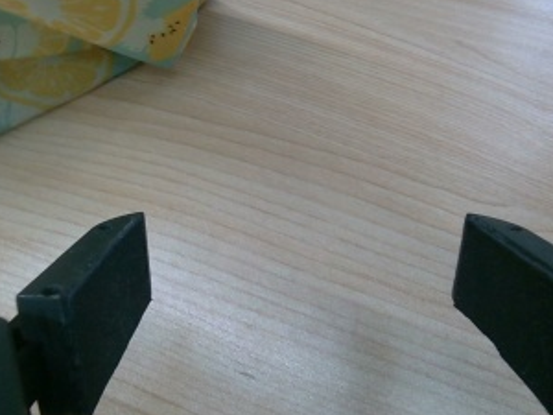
The point at x=338, y=161 appears at a camera distance of 0.166 m.
The cloth located at x=15, y=50 has a depth from the camera of 0.148 m.
The distance from the camera to the point at x=223, y=303 comes out to 0.132 m.
In this image, the depth of the point at x=323, y=331 is roughly 0.130 m.
The distance from the cloth located at x=15, y=50 to the point at x=102, y=189 is 0.061 m.
The image puts the point at x=480, y=262 at a depth of 0.090 m.
The point at x=102, y=189 sits 0.151 m from the camera.
